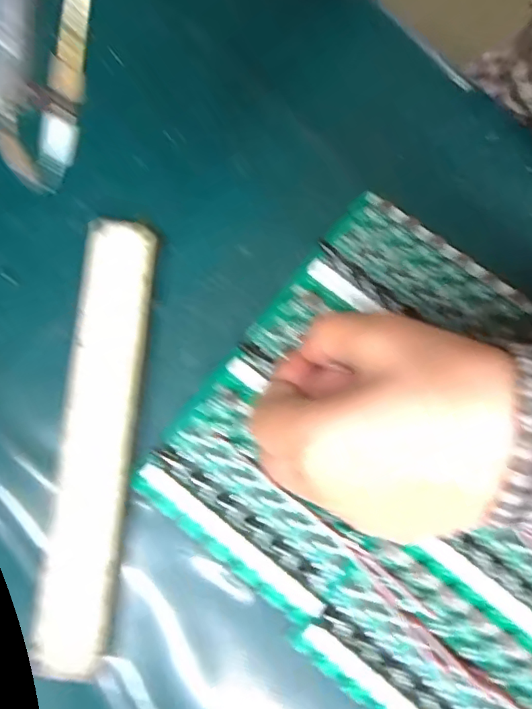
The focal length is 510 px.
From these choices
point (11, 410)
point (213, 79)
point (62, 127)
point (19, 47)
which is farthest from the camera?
point (213, 79)

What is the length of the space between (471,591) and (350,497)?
10.1 centimetres

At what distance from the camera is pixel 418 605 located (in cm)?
23.1

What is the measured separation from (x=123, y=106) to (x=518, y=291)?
0.743 feet

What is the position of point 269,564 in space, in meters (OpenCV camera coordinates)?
(0.001, 0.096, 0.231)

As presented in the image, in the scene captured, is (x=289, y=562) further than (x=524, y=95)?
No

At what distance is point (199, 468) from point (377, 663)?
11.6 centimetres

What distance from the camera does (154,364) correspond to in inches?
9.88

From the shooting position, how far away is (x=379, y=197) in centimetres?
26.4

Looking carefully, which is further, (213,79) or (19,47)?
(213,79)

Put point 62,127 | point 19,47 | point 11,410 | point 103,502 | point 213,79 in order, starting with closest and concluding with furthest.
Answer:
point 19,47, point 62,127, point 103,502, point 11,410, point 213,79

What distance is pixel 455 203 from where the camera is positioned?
10.39 inches

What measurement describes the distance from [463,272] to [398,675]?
0.19 metres

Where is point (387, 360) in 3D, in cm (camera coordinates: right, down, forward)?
(4.3, 0.2, 17.9)

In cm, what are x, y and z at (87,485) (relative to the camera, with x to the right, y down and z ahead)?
(-7.9, 5.9, 22.6)

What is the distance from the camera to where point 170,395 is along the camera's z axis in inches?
9.60

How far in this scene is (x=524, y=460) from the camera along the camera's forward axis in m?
0.15

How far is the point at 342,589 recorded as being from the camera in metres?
0.23

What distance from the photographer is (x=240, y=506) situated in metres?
0.24

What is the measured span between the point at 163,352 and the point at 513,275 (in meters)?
0.18

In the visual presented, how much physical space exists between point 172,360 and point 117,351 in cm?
2.9

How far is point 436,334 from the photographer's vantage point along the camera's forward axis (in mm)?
180

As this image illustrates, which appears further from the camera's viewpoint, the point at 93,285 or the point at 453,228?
the point at 453,228
